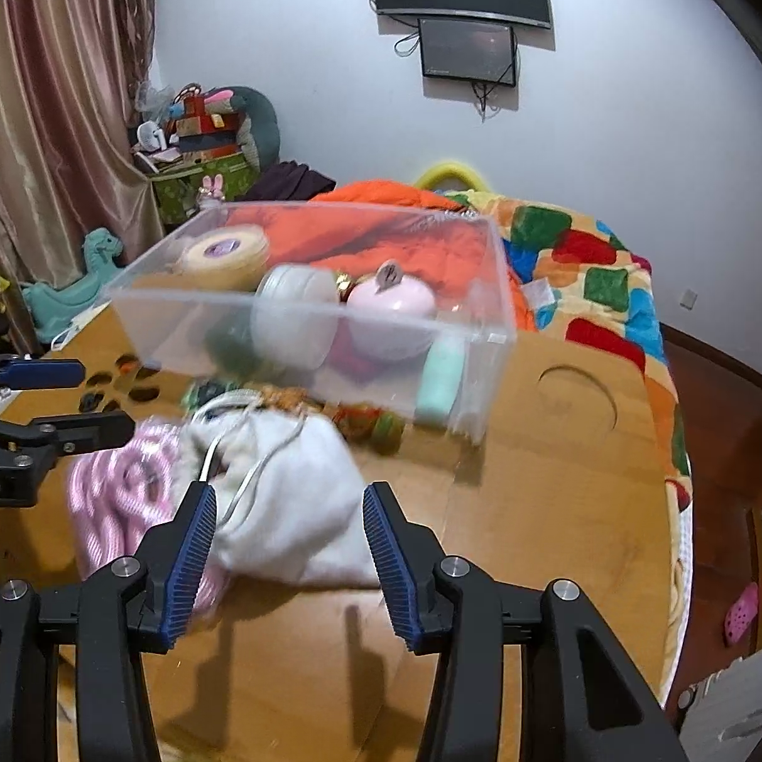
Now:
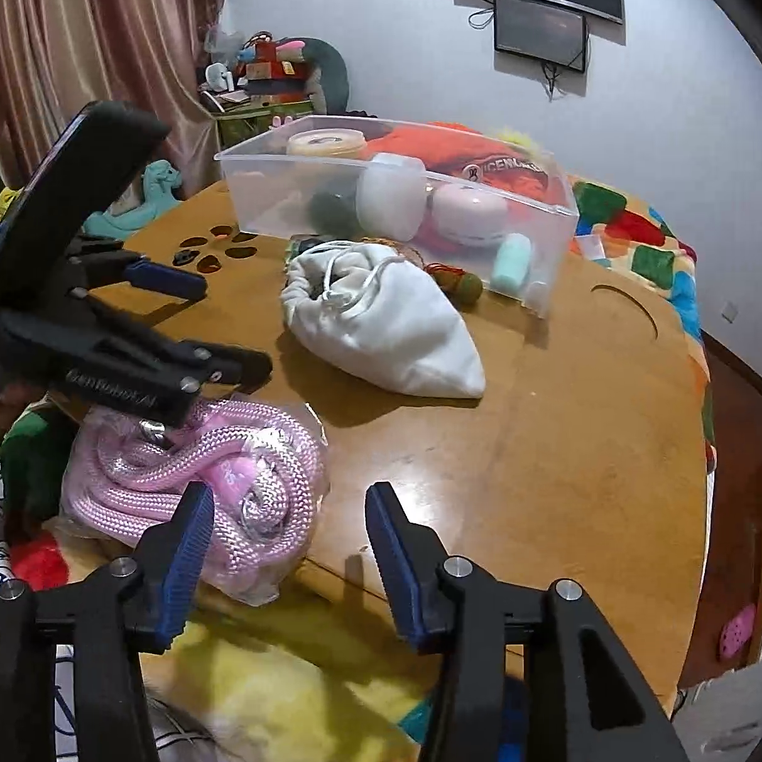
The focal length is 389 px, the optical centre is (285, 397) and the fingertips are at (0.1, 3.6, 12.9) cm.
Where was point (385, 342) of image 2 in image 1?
[268, 553]
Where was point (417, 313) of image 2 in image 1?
[304, 515]
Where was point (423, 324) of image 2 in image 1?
[312, 525]
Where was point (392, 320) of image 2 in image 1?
[273, 531]
